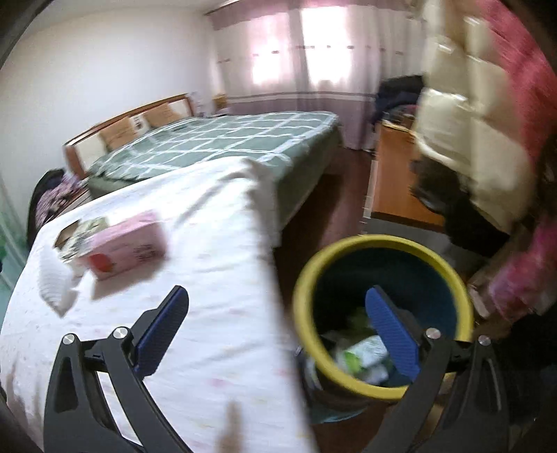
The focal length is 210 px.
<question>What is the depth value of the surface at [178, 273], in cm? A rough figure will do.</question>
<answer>About 22 cm from the camera.</answer>
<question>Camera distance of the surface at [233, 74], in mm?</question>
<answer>Estimated at 2696 mm.</answer>
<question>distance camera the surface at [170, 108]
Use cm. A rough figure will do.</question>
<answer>I'd say 226 cm.</answer>
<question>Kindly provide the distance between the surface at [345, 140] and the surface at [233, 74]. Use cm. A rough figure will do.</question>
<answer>Approximately 203 cm.</answer>
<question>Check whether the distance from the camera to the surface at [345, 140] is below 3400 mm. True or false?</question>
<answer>True</answer>
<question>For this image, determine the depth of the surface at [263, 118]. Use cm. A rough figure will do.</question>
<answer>Roughly 194 cm from the viewpoint.</answer>
